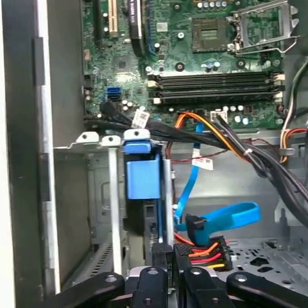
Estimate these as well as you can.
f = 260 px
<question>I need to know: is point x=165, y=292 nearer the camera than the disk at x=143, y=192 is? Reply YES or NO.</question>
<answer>YES</answer>
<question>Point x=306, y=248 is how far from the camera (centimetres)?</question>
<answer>about 27.7 cm</answer>
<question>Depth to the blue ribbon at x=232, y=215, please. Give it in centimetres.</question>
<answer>about 19.1 cm</answer>
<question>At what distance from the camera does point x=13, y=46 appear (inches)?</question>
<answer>about 6.4 in</answer>
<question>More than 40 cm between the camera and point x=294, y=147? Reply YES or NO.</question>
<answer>NO</answer>
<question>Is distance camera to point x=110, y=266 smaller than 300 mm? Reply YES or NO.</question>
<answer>YES</answer>
